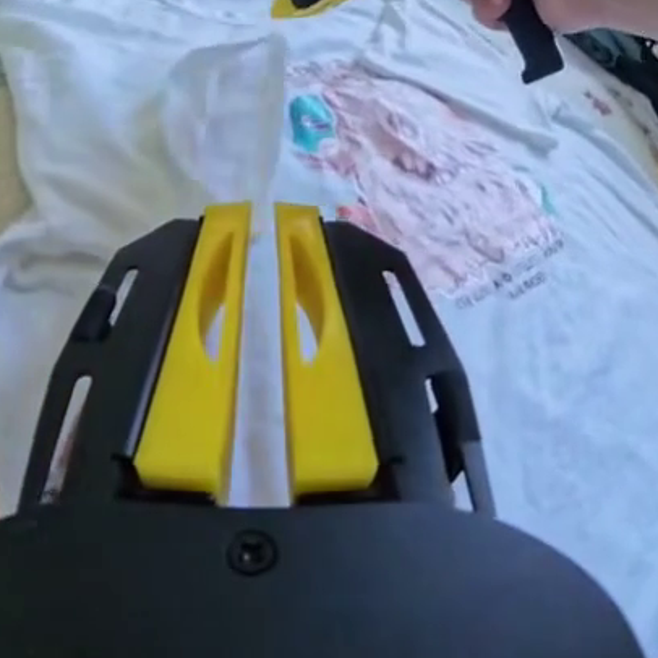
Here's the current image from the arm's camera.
> Which one is less deep in the scene, the surface at (618, 393) or the surface at (652, 311)?
The surface at (618, 393).
> the surface at (166, 308) further than 4 cm from cam
Answer yes or no.
Yes
> What's the z-distance of the surface at (417, 360) from the camera?
It's 8.5 cm away.
